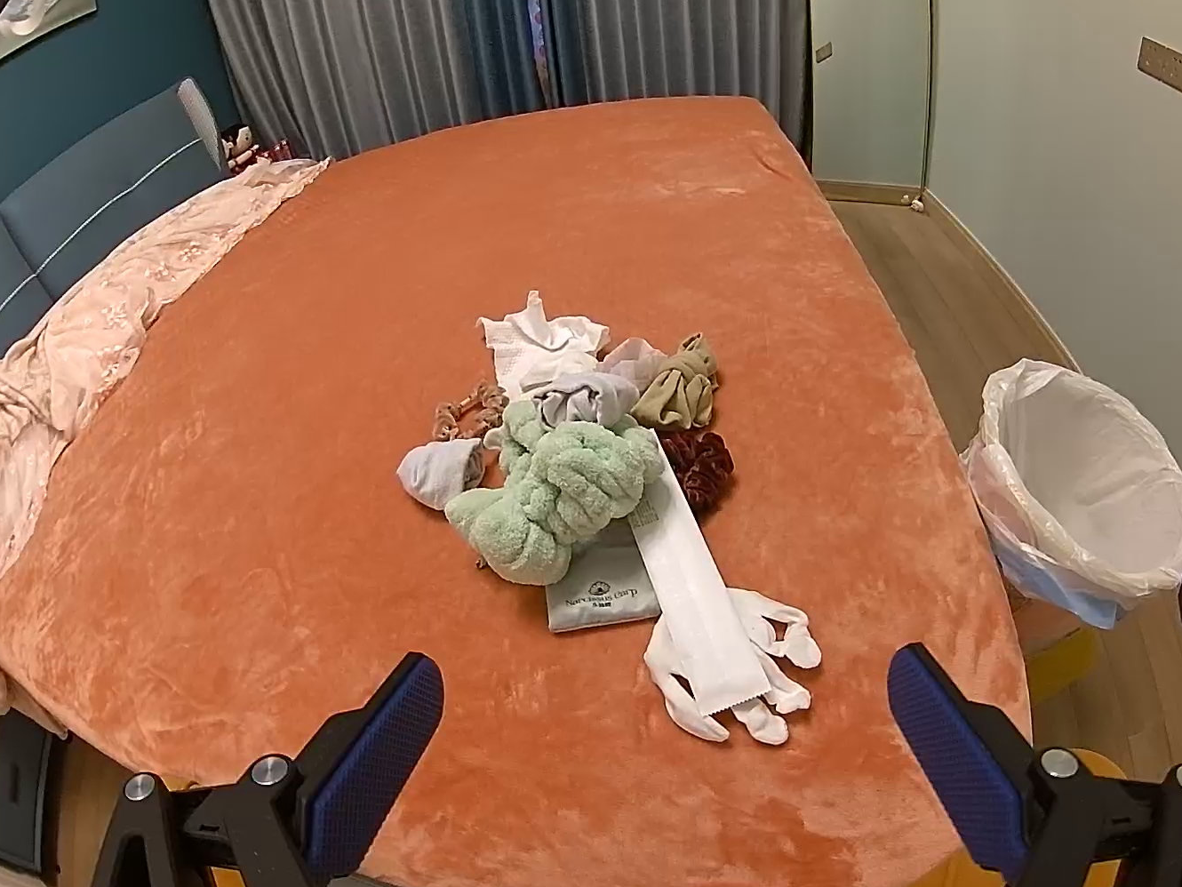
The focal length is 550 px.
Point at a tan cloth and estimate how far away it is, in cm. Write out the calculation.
Pixel: (676, 401)
Edge pixels: (659, 371), (712, 406)
Size in the image = √((712 − 659)² + (406 − 371)²) = 64 px
True size ≈ 5.3 cm
Distance from the camera = focal length × true size / size in the image = 550 × 5.3 / 64 = 45.5 cm
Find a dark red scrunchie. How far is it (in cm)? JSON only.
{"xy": [701, 461], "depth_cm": 40.6}
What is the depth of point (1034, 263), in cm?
123.6
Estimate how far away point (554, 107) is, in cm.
168.1
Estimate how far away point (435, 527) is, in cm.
41.9
